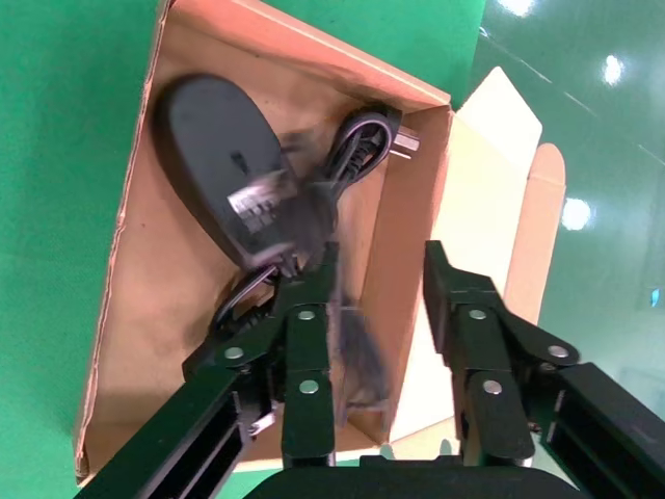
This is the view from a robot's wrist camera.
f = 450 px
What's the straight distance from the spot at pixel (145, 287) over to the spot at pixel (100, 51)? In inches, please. ~4.9 inches.
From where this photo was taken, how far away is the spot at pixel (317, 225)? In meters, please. ~0.279 meters.
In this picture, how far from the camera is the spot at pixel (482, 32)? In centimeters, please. ~38.8 centimeters.
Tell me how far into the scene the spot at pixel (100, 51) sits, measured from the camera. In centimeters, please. ~23.5 centimeters.
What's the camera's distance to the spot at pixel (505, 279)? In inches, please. ~16.7 inches.
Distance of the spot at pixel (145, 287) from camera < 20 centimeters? No.
